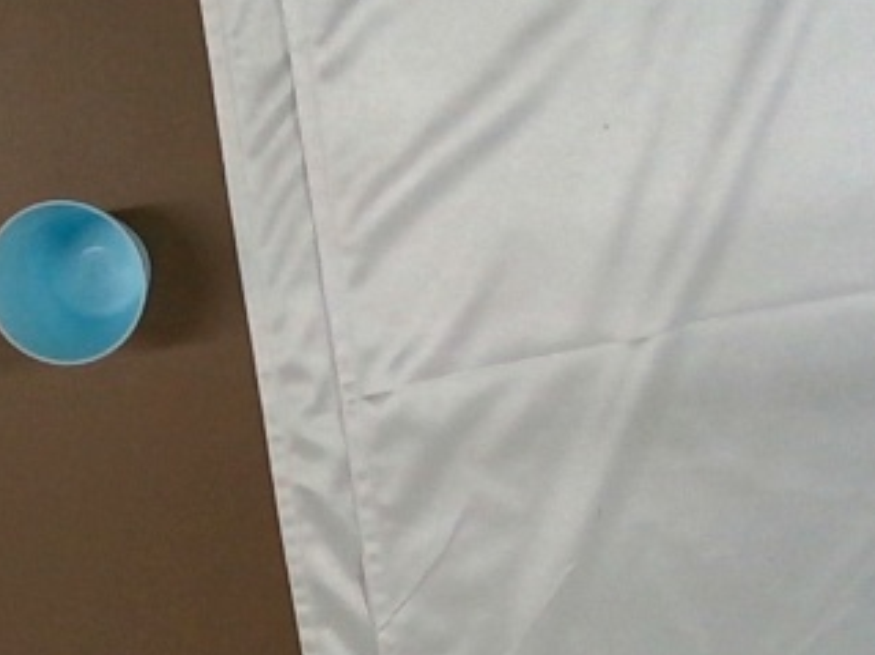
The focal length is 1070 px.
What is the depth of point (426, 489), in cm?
59.7
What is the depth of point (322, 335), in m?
0.582
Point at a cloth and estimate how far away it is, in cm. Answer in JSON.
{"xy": [695, 75], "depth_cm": 55.7}
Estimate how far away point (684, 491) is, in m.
0.598
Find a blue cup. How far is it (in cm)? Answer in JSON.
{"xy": [67, 272], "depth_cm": 57.6}
